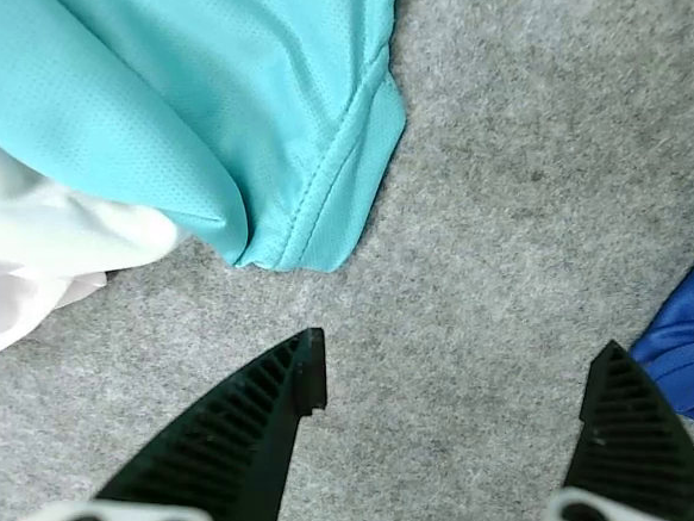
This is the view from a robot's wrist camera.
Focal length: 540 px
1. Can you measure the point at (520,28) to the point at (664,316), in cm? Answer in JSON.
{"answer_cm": 12.0}
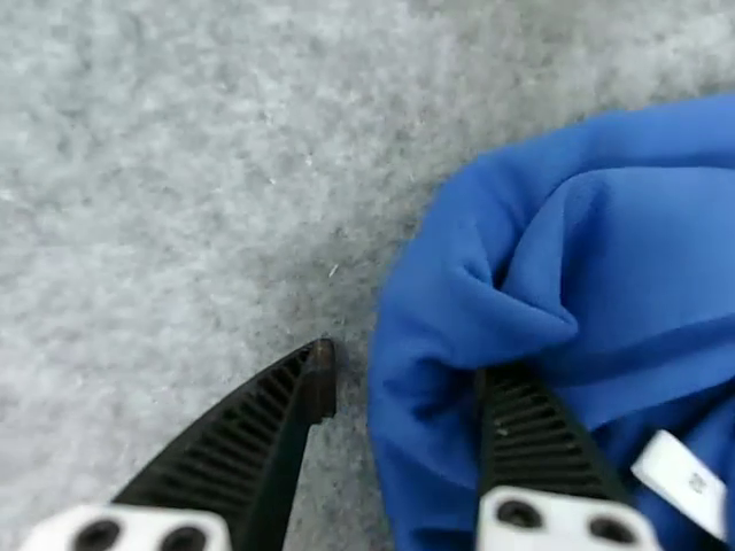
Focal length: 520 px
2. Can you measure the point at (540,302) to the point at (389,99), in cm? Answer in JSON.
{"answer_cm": 6.1}
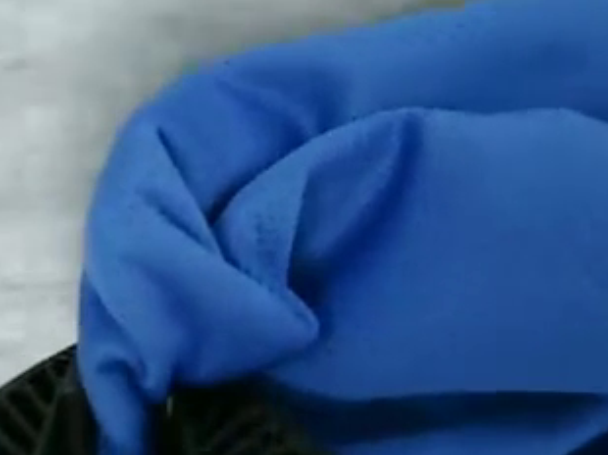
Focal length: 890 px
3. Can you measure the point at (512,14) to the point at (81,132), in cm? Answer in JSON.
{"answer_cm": 5.6}
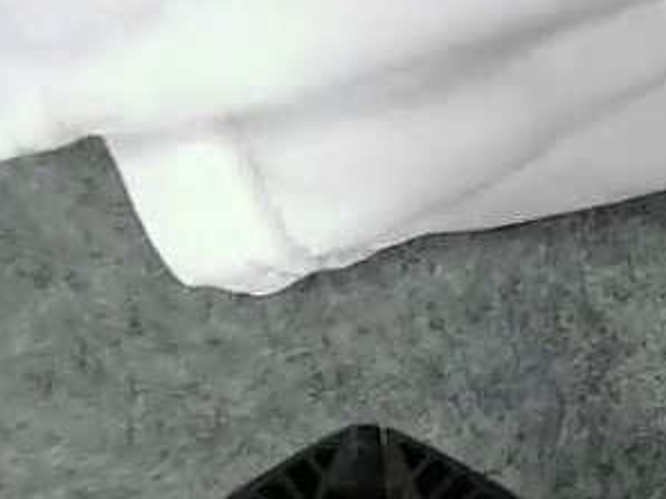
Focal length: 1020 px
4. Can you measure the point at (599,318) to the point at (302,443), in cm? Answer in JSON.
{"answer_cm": 5.2}
